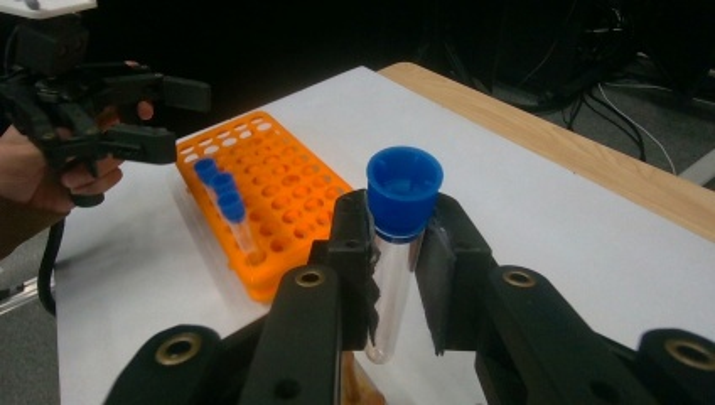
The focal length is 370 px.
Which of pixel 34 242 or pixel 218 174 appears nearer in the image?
pixel 218 174

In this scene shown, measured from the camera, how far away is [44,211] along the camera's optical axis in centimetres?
30.1

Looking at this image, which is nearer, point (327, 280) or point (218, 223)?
point (327, 280)

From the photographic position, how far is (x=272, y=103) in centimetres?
58.1

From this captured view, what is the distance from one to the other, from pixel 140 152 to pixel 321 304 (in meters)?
0.23

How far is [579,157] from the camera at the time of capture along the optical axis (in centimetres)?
44.1

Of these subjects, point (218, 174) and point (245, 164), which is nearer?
point (218, 174)

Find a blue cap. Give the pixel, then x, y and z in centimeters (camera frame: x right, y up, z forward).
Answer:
(405,191), at (1.0, 0.2, 7.3)

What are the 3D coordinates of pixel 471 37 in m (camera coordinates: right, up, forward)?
(0.480, 0.688, 1.531)

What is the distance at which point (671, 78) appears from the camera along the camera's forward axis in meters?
1.43

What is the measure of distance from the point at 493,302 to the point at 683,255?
1.149 ft

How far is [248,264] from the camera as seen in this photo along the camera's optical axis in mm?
286

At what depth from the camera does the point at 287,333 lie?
0.174 feet

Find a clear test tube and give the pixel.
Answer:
(388, 296)

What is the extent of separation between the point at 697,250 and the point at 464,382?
0.24m

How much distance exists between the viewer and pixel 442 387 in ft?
0.83

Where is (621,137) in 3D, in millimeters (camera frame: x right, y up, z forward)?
(1036, 253, 1425)

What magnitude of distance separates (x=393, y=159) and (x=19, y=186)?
0.33 metres

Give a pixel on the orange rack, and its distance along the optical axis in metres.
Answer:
[279,194], 0.346 metres

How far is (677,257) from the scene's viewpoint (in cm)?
30.7
